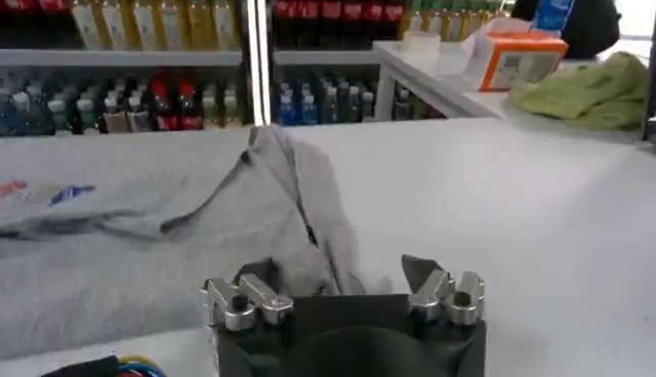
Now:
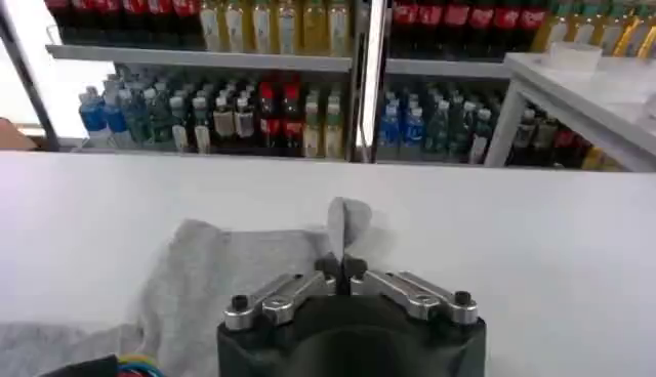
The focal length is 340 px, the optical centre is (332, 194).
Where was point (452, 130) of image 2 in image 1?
[343, 112]
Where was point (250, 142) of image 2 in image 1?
hidden
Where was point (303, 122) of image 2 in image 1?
[202, 116]
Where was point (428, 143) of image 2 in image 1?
hidden
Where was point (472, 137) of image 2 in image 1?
[360, 117]
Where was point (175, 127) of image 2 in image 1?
[59, 132]
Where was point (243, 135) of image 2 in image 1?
hidden
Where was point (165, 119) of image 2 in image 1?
[45, 125]
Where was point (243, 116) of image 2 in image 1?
[137, 115]
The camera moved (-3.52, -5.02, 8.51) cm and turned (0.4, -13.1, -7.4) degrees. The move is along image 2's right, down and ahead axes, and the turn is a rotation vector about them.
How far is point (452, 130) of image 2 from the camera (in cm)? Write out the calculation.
Same point in image 1: (343, 112)
Lens distortion: small
Corrected for the turn = (343, 112) rotated by (-0.4, 13.1, 7.4) degrees = (433, 119)
Shift in x = 433 - 452 = -19 px
Pixels from centre = 433 - 332 = 101 px
Depth = (focal length × move right - pixels from centre × move ahead) / shift = (340 × (-3.52) - 101 × 8.51) / (-19) = (-1196.8 - 859.51) / (-19) = -2056.31 / (-19) = 108.2 cm
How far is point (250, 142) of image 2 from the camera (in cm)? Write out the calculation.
Same point in image 1: hidden, so can't triangulate
Depth by eye ≈ 110.5 cm
